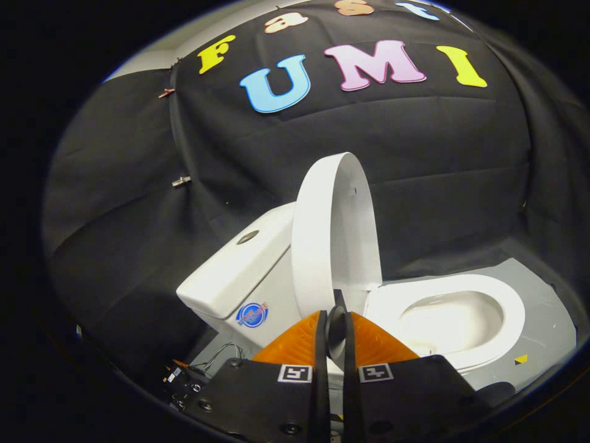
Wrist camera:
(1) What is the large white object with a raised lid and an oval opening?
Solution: The object is a toilet.
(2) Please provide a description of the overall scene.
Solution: A wide-angle view shows a white bathroom fixture with its lid raised, standing in front of a black fabric backdrop. Colourful letters are attached to the upper part of the backdrop. The orange and black fingers of a gripper extend into view from the bottom.
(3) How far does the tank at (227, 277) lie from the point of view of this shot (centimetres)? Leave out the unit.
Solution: 25.3
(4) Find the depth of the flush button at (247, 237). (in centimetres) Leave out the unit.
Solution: 39.6
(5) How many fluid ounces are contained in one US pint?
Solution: 16 US fluid ounces.
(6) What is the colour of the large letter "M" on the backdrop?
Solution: The large letter "M" is pink.
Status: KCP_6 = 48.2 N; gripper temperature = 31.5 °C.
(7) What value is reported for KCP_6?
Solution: The reported value for KCP_6 is 48.2 N.
